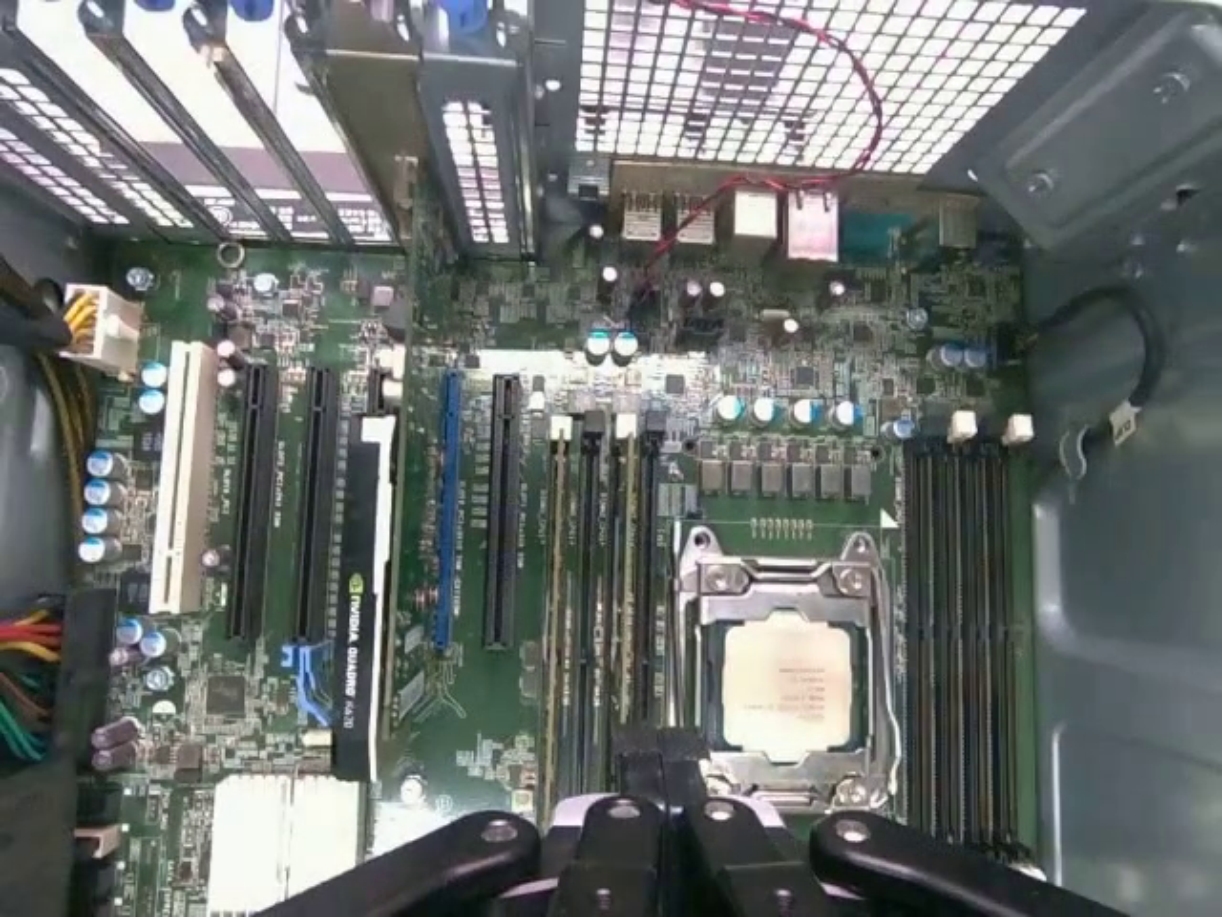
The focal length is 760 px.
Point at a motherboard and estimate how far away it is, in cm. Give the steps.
Pixel: (694, 507)
Edge pixels: (100, 583), (1023, 545)
Size in pixels = √((1023 − 100)² + (583 − 545)²) = 924 px
Real size ≈ 31.1 cm
Distance from the camera = focal length × real size / size in pixels = 760 × 31.1 / 924 = 25.6 cm
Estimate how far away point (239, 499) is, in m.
0.241
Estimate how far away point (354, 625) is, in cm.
18.2
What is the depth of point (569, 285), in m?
0.265
